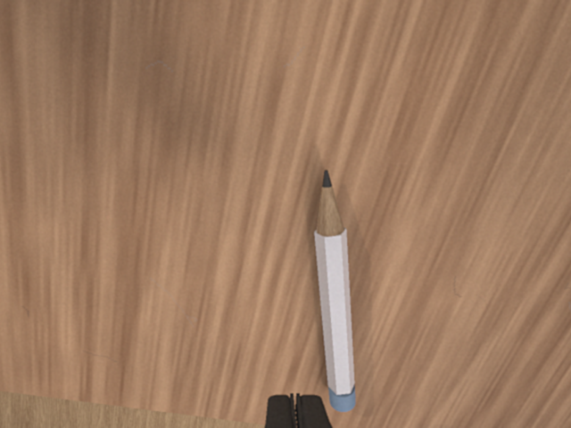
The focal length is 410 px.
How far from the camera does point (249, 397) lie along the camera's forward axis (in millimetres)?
175

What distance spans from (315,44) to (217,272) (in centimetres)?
8.3

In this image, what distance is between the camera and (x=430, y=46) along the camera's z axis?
122mm

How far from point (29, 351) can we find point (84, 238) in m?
0.06

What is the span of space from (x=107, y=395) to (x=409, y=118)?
16.0cm

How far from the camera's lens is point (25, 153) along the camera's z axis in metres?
0.12

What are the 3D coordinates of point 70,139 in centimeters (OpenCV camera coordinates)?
(-6.7, -2.3, 12.5)

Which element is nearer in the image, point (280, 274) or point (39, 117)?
point (39, 117)

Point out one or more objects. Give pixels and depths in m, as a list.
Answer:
- pencil (335, 300): 0.145 m

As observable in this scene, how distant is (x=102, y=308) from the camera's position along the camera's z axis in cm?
15.1

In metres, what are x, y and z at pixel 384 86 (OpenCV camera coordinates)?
(0.029, -0.038, 0.125)

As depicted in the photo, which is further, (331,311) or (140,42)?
(331,311)

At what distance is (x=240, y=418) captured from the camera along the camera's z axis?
180 millimetres

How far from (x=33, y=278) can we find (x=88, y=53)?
3.26 inches

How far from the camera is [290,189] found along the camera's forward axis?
0.14 meters

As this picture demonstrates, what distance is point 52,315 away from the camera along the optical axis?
0.15 m

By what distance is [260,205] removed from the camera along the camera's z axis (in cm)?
13.8

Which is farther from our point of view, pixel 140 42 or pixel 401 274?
pixel 401 274
